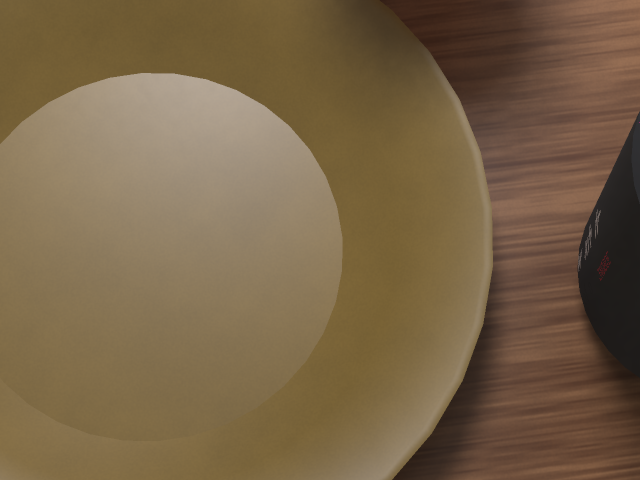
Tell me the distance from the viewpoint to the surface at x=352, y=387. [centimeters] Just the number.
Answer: 53.5
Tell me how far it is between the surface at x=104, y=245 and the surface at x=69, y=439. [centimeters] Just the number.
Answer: 6.3
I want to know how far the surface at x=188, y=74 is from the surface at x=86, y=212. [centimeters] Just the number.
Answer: 5.7
